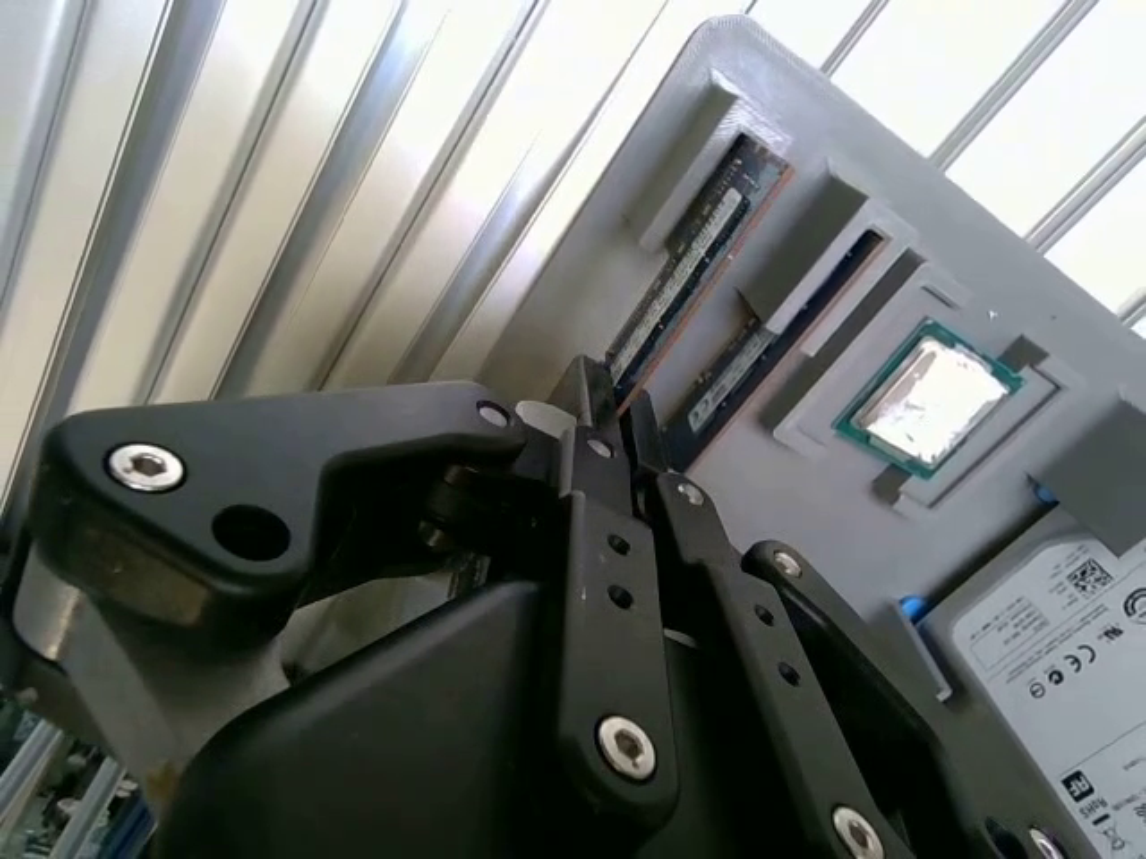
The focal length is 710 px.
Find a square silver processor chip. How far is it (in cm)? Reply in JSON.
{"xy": [944, 389], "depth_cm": 18.6}
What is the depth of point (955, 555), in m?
0.231
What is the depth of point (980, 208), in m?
0.174
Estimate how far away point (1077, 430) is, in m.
0.208
